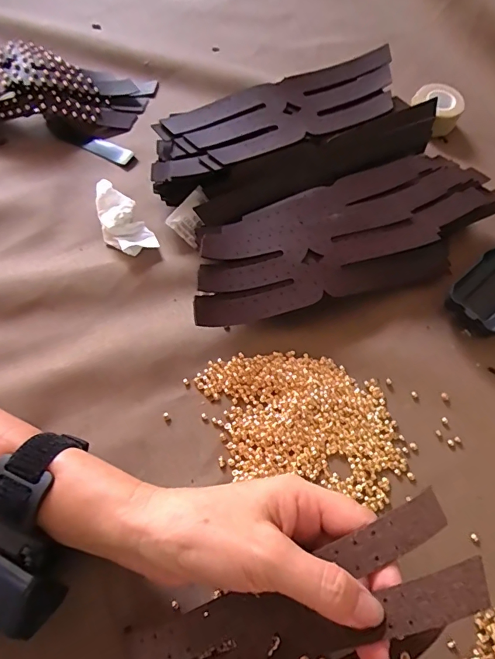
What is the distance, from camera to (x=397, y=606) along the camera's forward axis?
19.6 cm

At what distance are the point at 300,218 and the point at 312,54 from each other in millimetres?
263

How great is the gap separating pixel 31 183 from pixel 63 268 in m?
0.103

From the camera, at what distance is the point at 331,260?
338 millimetres

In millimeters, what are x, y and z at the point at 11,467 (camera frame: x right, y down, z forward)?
(-125, 73, 223)

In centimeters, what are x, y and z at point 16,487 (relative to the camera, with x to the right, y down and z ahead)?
(-12.1, 8.2, 21.9)

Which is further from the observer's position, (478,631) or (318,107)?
(318,107)

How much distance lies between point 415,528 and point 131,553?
0.140 m

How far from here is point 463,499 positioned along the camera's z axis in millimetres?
301

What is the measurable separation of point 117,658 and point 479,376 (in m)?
0.314

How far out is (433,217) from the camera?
1.186 feet

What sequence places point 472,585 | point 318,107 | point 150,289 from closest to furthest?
1. point 472,585
2. point 150,289
3. point 318,107

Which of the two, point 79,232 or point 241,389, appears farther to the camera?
point 79,232

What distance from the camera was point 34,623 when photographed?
0.724 feet

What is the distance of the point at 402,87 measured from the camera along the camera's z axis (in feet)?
1.543

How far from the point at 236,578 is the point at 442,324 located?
26.0 cm

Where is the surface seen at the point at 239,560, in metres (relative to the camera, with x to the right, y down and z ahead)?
(-0.004, 0.103, 0.189)

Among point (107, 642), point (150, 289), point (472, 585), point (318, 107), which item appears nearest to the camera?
point (472, 585)

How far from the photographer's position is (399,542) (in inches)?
8.21

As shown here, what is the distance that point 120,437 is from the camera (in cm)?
30.3

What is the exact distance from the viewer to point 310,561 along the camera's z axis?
0.192m

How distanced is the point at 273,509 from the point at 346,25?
0.542 m

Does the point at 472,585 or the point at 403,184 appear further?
the point at 403,184
